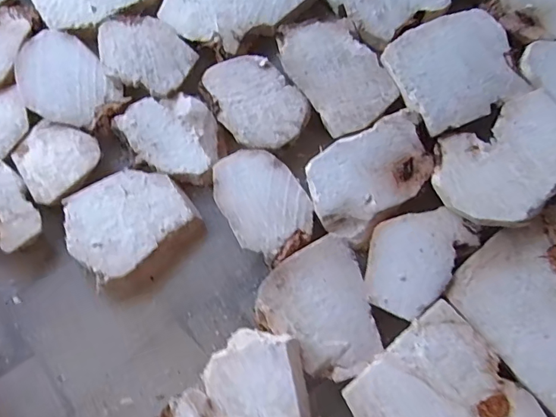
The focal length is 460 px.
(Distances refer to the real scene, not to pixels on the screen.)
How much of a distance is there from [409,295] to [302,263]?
75mm

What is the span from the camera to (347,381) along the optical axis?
30.7 centimetres

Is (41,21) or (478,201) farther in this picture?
(41,21)

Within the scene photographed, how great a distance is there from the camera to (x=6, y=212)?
13.36 inches

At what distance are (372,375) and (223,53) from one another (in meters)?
0.257

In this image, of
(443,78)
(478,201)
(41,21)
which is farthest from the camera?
(41,21)

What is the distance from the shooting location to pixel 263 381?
30.0 centimetres

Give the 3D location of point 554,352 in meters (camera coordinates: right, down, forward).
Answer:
(0.179, 0.092, 0.298)

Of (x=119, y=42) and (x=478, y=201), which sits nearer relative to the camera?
(x=478, y=201)

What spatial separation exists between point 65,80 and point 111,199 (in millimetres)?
105

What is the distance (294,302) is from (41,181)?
0.206m

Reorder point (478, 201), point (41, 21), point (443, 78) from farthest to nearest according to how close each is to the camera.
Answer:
point (41, 21) > point (443, 78) > point (478, 201)

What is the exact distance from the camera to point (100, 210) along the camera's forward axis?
341 mm

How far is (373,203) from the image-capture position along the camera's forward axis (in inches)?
12.82

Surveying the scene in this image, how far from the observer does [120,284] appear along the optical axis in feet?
1.091

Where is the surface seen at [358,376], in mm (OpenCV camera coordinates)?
(53, 108, 305)

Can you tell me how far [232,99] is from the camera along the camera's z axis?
35.1 cm

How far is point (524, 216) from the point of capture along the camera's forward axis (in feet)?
0.975

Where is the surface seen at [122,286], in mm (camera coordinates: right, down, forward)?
(-110, 55, 334)

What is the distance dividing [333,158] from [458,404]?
17.9cm

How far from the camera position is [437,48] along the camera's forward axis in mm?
342

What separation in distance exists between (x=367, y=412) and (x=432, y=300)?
0.083m
